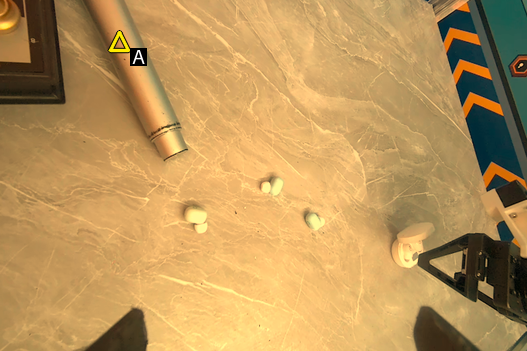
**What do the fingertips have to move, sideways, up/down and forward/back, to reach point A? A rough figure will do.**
left by 143 mm; up by 70 mm; forward by 212 mm

